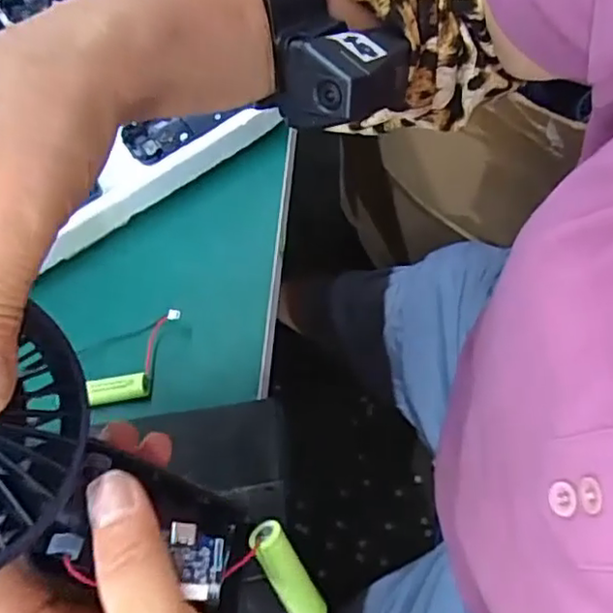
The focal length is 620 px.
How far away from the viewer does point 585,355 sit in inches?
9.14

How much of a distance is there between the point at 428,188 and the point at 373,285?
0.506ft

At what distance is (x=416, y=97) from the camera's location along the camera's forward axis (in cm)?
29.9

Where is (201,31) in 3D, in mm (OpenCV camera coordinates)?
(-36, -97, 212)

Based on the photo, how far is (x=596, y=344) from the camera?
227 millimetres

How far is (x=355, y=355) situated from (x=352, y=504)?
327mm

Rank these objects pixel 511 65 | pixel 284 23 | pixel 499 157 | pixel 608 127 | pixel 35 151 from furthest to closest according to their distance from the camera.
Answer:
pixel 499 157 > pixel 511 65 > pixel 608 127 > pixel 284 23 > pixel 35 151

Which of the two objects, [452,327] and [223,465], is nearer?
[223,465]

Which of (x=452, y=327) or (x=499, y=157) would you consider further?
(x=452, y=327)

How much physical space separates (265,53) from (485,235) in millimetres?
500

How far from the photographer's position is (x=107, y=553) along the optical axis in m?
0.21

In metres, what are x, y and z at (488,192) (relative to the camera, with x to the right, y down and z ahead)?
(0.197, -0.123, 0.638)

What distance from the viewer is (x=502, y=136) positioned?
0.56 meters

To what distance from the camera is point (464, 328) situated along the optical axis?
0.61m

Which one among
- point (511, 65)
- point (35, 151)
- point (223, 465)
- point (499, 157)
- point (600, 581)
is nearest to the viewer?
point (35, 151)

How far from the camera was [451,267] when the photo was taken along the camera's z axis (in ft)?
2.22

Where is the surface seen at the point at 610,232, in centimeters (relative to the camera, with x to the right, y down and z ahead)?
(11.4, -2.7, 21.9)

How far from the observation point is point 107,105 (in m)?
0.19

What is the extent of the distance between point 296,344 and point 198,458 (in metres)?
0.66

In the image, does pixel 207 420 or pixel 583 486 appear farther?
pixel 207 420

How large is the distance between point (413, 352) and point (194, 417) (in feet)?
1.17

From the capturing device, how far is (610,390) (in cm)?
22.1

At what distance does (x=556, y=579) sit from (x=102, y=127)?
0.22 m
